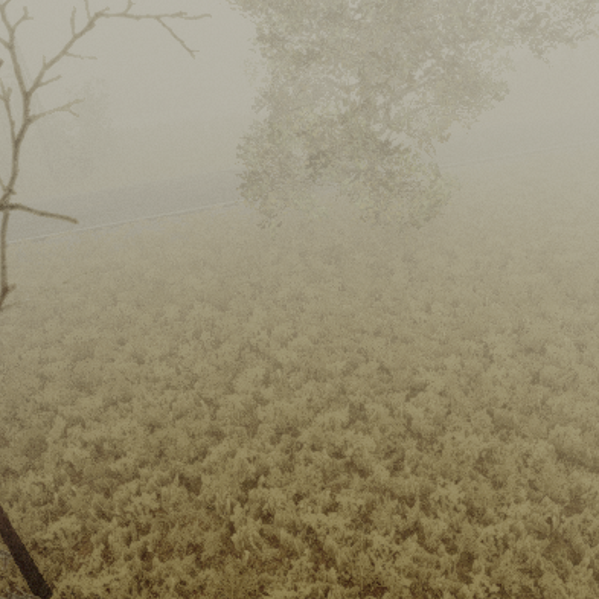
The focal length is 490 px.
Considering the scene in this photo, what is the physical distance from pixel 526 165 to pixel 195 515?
23077 millimetres

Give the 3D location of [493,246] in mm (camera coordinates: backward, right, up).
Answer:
(-16885, 6540, 1833)

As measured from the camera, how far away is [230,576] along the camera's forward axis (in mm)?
6847

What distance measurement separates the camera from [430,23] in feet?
46.3

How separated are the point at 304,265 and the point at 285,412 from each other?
7.34 m

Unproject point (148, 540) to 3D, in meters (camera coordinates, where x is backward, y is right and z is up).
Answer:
(-7.81, -2.44, -3.86)

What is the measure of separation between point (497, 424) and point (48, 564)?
27.2 ft

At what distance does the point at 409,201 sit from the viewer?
14814mm

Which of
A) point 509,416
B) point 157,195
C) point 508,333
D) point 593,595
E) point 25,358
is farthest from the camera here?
point 157,195

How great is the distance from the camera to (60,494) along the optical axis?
863cm

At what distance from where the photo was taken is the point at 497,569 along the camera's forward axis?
6.87 metres

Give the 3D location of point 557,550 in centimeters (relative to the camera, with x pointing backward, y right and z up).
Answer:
(-748, 379, -372)

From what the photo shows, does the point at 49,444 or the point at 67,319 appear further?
the point at 67,319

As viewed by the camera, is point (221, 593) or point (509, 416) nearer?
point (221, 593)

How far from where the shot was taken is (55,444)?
405 inches

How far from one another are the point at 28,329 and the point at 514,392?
13.2 metres

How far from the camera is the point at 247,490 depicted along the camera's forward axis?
8.87 meters

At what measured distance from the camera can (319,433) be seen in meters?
9.27

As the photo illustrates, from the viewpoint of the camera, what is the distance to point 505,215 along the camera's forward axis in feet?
60.2

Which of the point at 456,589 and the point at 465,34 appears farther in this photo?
the point at 465,34

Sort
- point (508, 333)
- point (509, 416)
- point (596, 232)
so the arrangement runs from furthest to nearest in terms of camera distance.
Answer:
1. point (596, 232)
2. point (508, 333)
3. point (509, 416)

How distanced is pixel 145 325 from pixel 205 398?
4.34 m

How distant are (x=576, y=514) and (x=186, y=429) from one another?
22.8 ft
